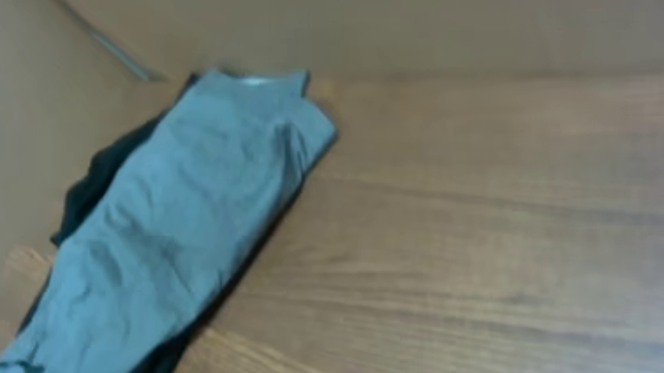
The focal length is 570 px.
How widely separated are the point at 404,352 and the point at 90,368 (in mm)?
340

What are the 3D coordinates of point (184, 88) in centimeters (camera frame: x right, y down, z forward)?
(-24.2, -15.8, 91.9)

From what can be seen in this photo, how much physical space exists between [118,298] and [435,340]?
1.176 feet

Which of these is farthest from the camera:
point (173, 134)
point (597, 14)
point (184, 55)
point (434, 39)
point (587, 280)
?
point (184, 55)

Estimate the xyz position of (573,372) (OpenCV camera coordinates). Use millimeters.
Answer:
(175, 136, 426)

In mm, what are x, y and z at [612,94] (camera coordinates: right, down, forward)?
(261, -86, 563)

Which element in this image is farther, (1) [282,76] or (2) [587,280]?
(1) [282,76]

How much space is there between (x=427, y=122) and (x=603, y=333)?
0.301 m

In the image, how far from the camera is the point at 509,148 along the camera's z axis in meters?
0.579

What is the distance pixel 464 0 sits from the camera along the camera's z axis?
57.9cm

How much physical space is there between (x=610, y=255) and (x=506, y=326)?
0.098m

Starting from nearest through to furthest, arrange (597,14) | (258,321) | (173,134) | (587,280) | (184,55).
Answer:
(587,280)
(597,14)
(258,321)
(173,134)
(184,55)

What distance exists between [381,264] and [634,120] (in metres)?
0.261

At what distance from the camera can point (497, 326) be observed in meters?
0.472

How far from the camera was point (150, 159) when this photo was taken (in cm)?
78.8

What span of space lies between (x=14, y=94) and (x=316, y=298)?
66.7 cm

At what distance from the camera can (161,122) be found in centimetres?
86.1

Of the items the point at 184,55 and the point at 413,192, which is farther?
the point at 184,55

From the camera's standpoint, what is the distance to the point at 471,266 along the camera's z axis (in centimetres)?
51.8

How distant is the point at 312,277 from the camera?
59.4 cm

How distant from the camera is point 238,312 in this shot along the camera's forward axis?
2.003 feet

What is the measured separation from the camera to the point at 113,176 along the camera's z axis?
85.1 cm

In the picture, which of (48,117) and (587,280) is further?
(48,117)
